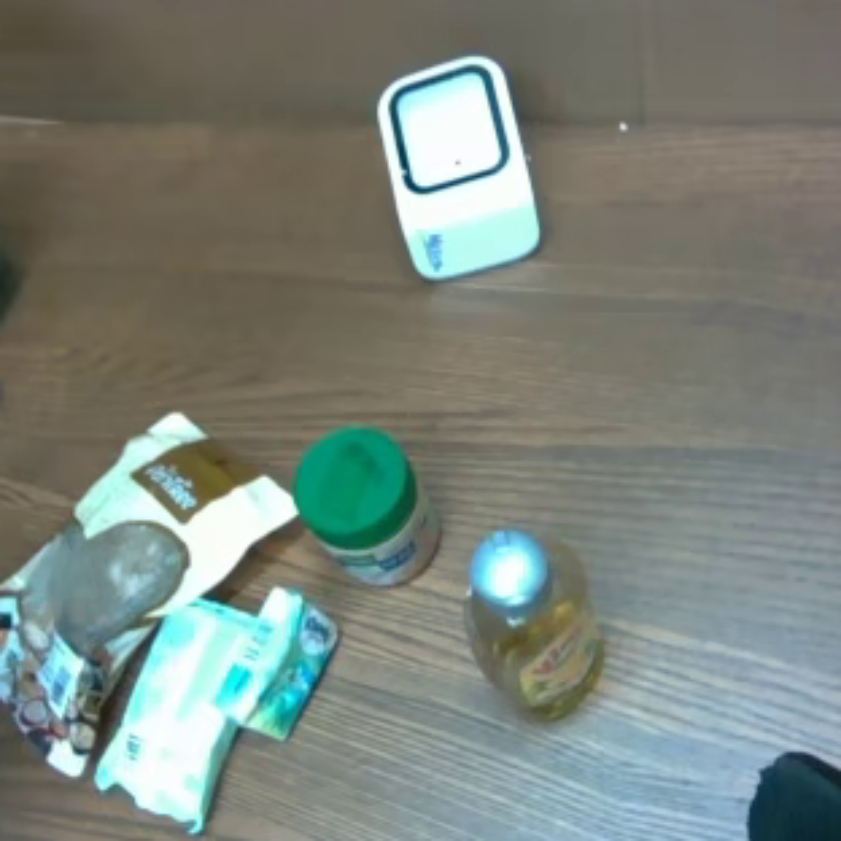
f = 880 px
Pretend the robot grabs the snack pouch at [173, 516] and brings it to the bottle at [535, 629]. Does the gripper carry it left or right in the frame?
Answer: right
Okay, so there's the bottle. Is the snack pouch closer to the camera than that, or farther?
Answer: farther
Is the white barcode scanner over 4.3 centimeters across? (yes/no)
Answer: yes
What horizontal direction, left or right, takes the snack pouch to the white barcode scanner in this picture?
Answer: right
If the bottle were pushed to the white barcode scanner, would it move closer to the viewer or farther from the viewer?
Answer: farther
